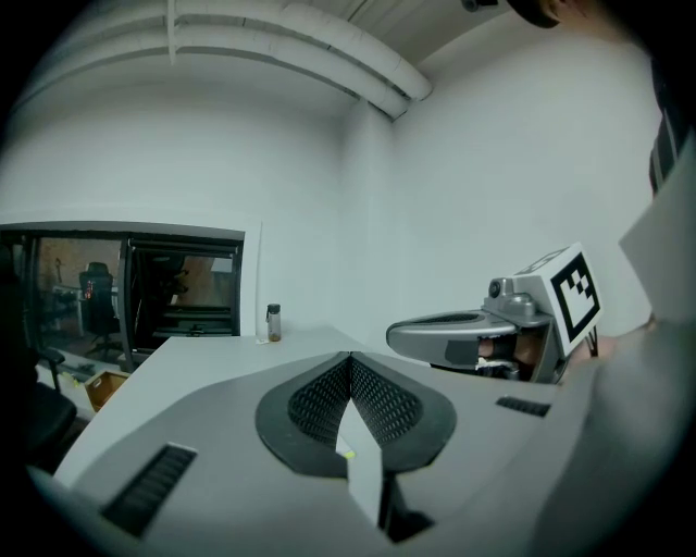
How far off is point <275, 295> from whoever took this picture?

94.1 cm

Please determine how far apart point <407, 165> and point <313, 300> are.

108.4 cm

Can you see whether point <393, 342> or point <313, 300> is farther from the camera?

Point <313, 300>

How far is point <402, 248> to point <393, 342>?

88.0 cm

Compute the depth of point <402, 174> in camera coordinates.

94.9 cm

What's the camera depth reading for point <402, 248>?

93.9 cm

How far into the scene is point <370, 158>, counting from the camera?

89.6 cm

